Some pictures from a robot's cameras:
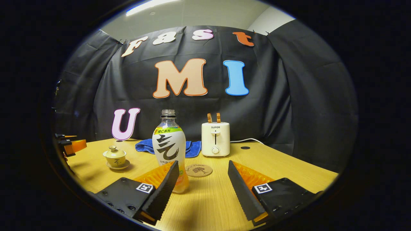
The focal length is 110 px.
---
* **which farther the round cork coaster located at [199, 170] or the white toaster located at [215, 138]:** The white toaster.
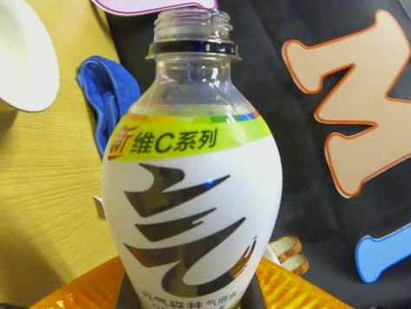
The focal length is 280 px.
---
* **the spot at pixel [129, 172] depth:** 7 centimetres.
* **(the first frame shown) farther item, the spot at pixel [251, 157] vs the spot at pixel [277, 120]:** The spot at pixel [277, 120].
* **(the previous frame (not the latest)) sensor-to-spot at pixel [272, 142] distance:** 74 centimetres.
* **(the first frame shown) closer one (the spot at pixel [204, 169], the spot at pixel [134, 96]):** The spot at pixel [204, 169].
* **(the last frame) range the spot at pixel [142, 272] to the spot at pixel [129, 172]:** 4 centimetres.
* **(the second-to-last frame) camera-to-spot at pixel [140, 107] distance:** 71 centimetres.
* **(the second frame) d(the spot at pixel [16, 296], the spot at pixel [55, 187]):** 13 centimetres.
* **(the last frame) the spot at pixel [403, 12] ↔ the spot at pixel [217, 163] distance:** 85 centimetres.
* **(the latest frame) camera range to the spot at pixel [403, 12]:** 54 centimetres.
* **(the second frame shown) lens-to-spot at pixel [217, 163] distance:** 7 centimetres.
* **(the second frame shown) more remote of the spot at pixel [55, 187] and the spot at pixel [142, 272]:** The spot at pixel [55, 187].
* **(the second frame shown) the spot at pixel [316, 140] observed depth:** 63 centimetres.
